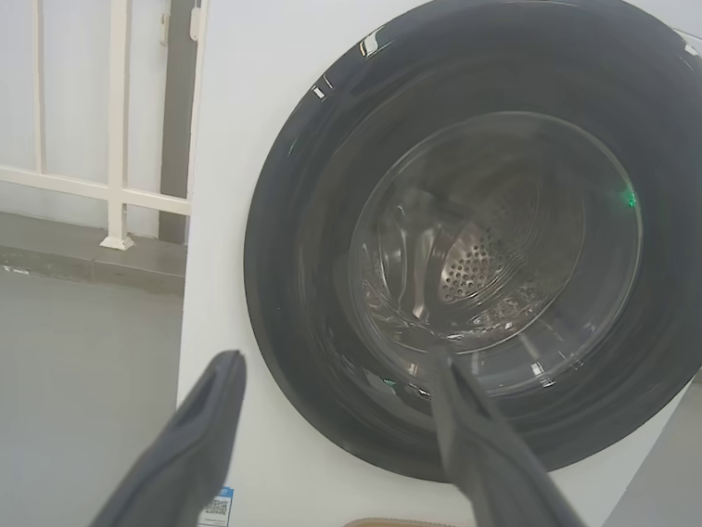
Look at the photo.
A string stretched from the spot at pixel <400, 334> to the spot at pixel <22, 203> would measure 47.3 inches.
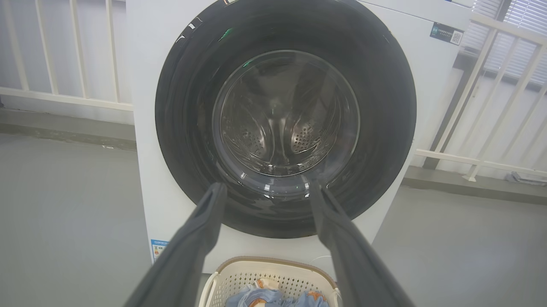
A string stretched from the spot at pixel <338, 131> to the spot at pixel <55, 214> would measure 37.7 inches.
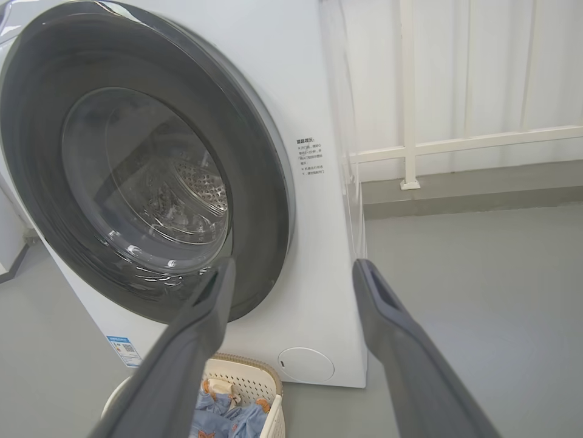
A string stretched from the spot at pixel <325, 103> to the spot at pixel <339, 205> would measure 5.0 inches.
